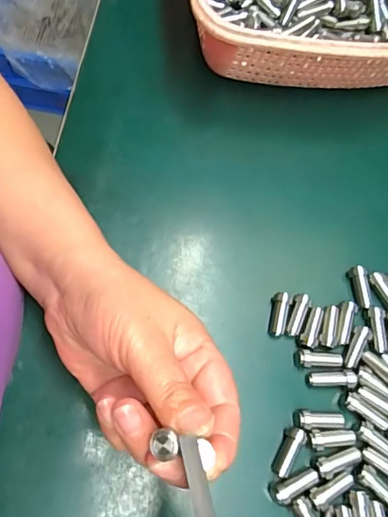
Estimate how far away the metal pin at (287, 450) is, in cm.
26.0
